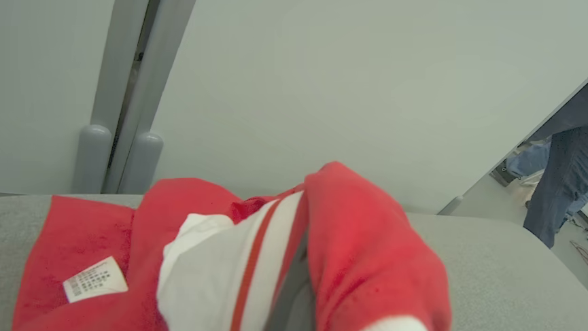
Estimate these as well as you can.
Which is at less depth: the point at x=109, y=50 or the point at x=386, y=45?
the point at x=109, y=50
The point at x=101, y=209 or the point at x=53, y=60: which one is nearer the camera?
the point at x=101, y=209
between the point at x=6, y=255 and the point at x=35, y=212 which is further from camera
the point at x=35, y=212
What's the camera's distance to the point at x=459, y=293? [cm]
approximately 37.7 cm
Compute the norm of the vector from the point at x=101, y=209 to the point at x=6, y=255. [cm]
approximately 8.4 cm
